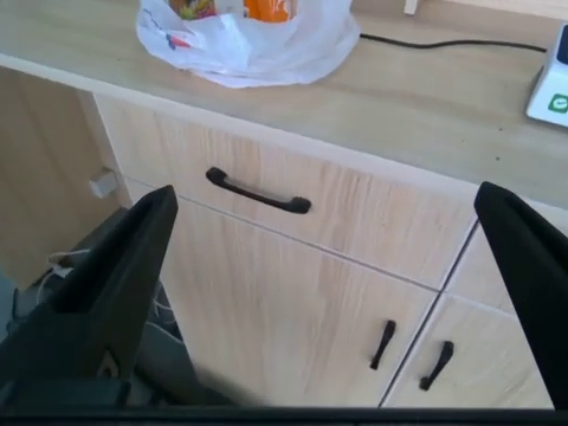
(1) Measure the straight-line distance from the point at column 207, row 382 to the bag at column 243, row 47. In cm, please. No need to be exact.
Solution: 105 cm.
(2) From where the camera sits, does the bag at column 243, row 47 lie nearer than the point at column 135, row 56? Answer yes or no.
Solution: Yes.
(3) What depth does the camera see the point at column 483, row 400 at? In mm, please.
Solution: 557 mm.
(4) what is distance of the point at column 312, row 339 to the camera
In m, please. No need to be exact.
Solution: 0.67 m.
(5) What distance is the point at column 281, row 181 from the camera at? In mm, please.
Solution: 422 mm.
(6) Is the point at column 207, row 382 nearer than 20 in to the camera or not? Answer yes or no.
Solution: No.
